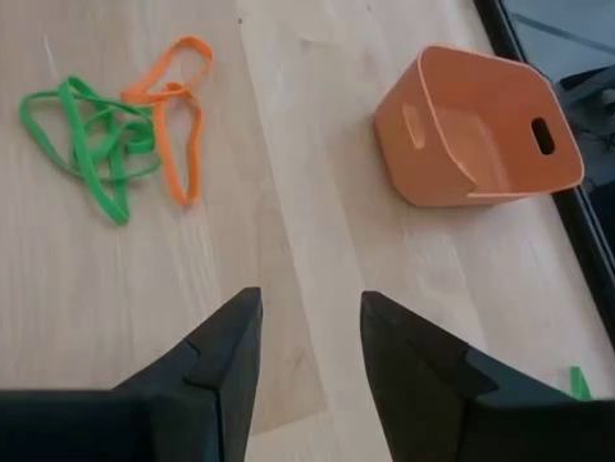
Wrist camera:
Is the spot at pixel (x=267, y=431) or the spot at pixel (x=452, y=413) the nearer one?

The spot at pixel (x=452, y=413).

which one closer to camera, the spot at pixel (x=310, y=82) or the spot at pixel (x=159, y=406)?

The spot at pixel (x=159, y=406).

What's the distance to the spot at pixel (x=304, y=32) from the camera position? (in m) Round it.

0.31 meters.

